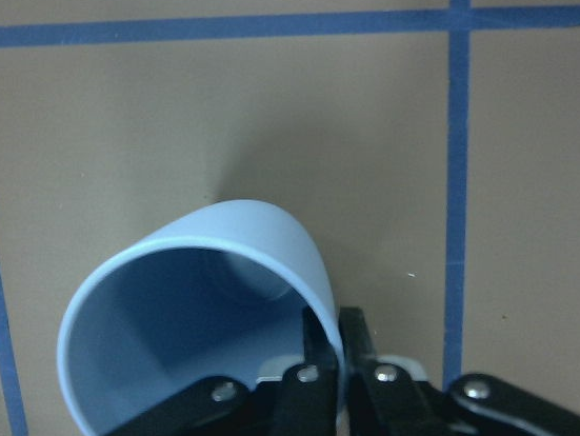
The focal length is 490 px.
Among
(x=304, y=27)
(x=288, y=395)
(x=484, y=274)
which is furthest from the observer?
(x=484, y=274)

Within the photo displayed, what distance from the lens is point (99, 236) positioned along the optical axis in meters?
0.251

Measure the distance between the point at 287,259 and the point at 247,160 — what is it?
0.366ft

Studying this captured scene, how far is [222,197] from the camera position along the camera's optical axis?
24.5 cm

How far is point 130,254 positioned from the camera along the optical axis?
0.129 metres

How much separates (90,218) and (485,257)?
0.657 feet

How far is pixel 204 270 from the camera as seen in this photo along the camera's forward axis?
236 millimetres

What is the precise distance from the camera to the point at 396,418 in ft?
0.308

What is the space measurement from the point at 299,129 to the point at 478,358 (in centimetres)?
15.2

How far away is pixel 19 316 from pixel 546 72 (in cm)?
29.1

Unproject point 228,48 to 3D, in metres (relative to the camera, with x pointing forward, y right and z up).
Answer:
(0.230, -0.028, 0.079)

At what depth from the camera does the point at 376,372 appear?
11.6 cm

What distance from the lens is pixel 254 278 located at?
241 mm

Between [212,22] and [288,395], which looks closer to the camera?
[288,395]

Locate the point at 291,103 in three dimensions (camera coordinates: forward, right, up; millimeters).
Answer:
(234, 1, 54)

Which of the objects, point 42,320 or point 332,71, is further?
point 42,320

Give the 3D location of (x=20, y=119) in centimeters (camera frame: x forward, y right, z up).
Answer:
(24.1, -13.1, 4.8)

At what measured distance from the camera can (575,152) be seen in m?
0.233

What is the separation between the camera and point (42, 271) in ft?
0.842

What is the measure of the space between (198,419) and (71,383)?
0.055 m

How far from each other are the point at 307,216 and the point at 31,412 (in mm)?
189

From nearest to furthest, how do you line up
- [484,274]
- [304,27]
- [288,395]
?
[288,395] < [304,27] < [484,274]

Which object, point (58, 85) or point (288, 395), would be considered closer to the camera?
point (288, 395)
